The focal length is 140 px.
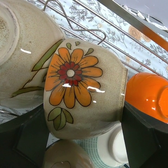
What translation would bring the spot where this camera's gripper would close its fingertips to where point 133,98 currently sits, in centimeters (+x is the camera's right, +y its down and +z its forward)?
(8.5, 0.4, 8.9)

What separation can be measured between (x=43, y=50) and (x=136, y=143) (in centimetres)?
10.1

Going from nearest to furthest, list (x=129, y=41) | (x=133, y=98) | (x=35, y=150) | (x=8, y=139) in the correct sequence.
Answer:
(x=8, y=139) → (x=35, y=150) → (x=133, y=98) → (x=129, y=41)

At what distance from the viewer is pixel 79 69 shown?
0.373ft

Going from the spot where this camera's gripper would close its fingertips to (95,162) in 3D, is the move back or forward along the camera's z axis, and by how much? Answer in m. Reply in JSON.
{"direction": "forward", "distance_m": 0.032}

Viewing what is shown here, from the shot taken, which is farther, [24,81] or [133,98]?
[133,98]

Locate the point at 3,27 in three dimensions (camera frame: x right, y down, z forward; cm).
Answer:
(-6.2, -4.4, 10.6)

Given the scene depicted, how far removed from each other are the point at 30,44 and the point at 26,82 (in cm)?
3.1

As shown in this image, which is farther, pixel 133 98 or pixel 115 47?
pixel 115 47

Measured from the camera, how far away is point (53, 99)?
0.364ft

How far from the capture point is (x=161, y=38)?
19.1 cm

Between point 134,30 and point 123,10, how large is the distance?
171 mm

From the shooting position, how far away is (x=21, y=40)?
0.348 ft

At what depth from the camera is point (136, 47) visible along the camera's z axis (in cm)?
31.8

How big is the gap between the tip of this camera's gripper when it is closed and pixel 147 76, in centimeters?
15.4

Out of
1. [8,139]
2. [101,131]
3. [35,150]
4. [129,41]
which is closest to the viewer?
[8,139]

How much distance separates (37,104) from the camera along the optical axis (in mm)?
141

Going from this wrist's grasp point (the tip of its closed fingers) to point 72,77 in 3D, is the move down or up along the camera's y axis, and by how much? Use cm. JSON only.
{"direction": "up", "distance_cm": 2.6}

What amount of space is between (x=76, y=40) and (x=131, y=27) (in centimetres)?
24.3

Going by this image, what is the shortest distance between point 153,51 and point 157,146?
0.329m

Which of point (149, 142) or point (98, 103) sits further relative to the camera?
point (98, 103)

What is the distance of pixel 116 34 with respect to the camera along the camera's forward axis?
0.977ft

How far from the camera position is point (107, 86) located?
11.3cm

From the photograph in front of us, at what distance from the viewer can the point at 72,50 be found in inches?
4.68

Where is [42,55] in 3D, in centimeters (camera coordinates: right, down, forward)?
(-3.4, -2.4, 11.5)

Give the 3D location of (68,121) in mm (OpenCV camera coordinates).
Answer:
(-12, 30, 110)

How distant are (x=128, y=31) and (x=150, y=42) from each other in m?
0.073
